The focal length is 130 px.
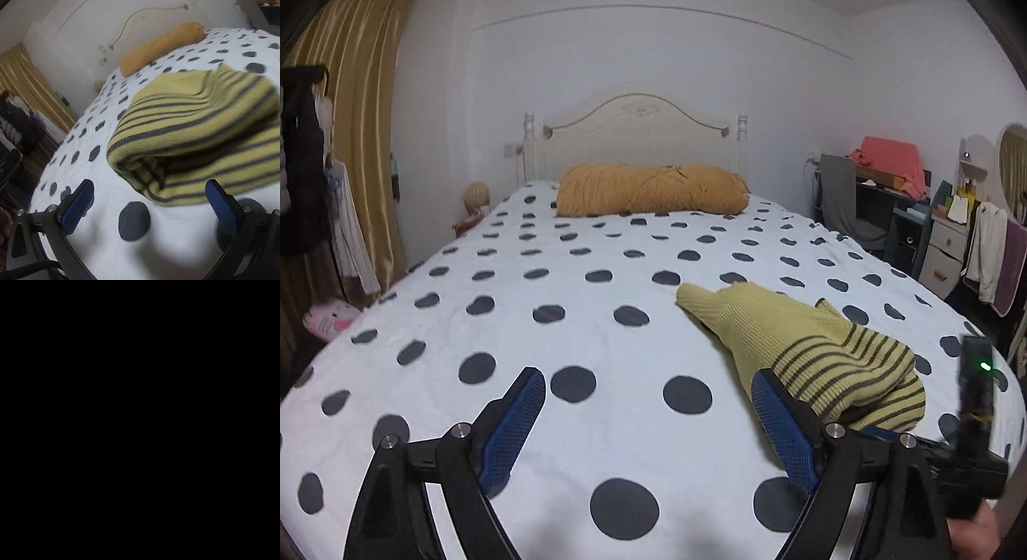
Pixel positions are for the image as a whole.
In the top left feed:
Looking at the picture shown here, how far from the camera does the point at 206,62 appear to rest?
378 millimetres

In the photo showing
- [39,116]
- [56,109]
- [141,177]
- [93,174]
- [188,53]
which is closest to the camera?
[141,177]

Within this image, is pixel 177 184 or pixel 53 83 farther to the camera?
pixel 53 83

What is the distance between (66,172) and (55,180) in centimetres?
8.2

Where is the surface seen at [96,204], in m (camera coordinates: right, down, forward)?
(-0.091, 0.129, 0.234)

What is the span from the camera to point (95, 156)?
0.371 meters

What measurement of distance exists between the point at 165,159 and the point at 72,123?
2092 mm

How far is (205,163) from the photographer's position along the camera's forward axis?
5.60 inches

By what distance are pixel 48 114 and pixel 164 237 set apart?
2.093 m

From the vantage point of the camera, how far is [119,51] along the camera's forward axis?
151.0 cm

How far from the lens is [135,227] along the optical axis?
15.5 centimetres

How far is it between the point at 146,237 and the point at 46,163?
1.844m

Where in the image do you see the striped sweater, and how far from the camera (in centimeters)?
[211, 133], 10.3 centimeters

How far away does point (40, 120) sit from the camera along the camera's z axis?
1251mm

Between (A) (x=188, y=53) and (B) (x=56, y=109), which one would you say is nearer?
(A) (x=188, y=53)

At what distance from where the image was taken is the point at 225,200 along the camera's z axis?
0.221ft

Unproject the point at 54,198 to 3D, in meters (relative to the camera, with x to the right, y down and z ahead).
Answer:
(-0.302, 0.199, 0.360)

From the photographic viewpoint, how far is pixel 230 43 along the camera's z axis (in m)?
0.405
